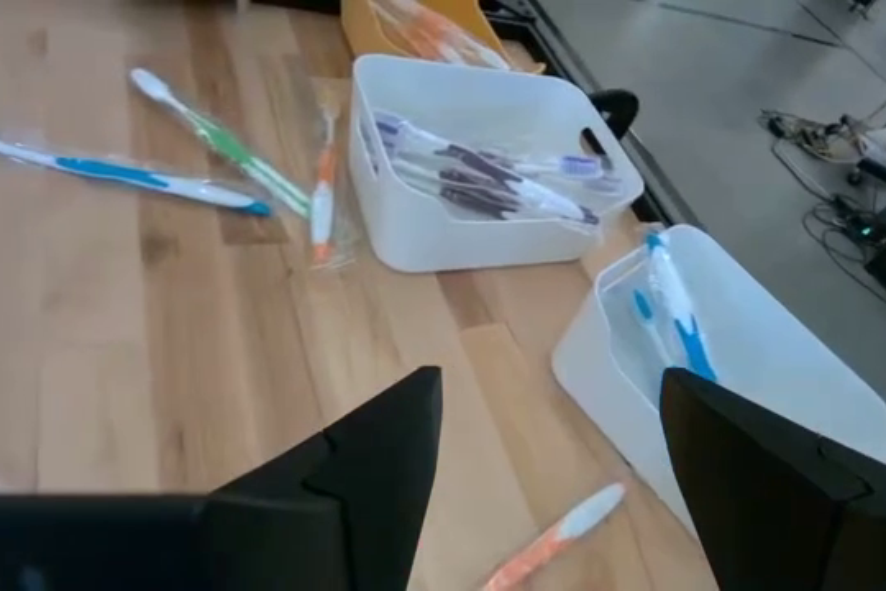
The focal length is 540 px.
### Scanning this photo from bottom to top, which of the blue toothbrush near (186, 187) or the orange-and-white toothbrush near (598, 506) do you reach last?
the blue toothbrush

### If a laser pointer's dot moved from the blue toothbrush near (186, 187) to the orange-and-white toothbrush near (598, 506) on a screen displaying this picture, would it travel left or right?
right

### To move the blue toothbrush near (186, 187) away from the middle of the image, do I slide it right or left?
left

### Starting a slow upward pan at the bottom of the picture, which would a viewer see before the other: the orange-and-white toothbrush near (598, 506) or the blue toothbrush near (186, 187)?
the orange-and-white toothbrush

